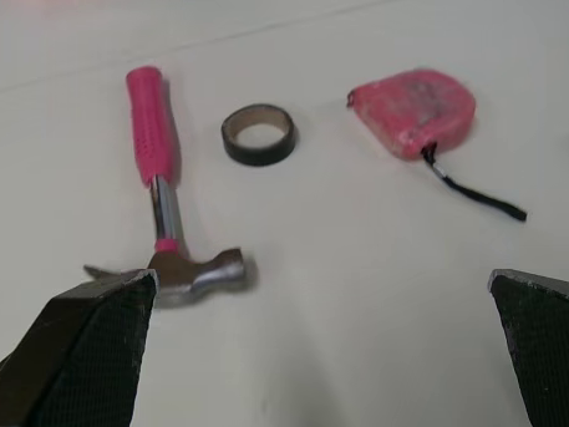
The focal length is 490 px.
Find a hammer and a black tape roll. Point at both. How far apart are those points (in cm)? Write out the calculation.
Hammer: at (184, 280), depth ≈ 21.9 cm
Black tape roll: at (253, 115), depth ≈ 29.3 cm
Offset across the image ≈ 9.7 cm
Depth offset = 29.3 − 21.9 = 7.4 cm
Straight-line distance = √(offset across the image² + depth offset²) = √(9.7² + 7.4²) = 12.2 cm
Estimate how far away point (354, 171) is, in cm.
26.5
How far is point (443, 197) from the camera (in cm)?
24.8
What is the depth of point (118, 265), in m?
0.233
